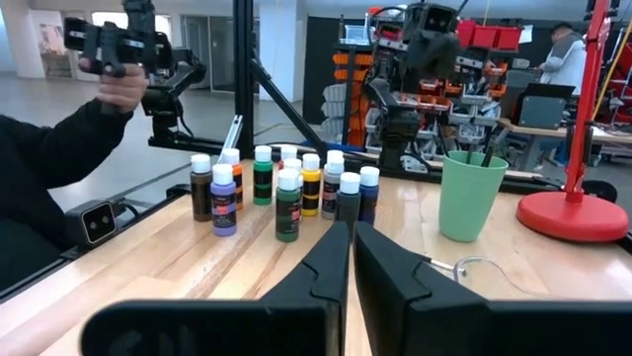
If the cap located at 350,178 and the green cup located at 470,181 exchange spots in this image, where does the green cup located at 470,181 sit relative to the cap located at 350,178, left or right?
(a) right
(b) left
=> b
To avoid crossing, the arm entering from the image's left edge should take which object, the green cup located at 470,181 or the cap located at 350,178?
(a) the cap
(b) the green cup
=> a
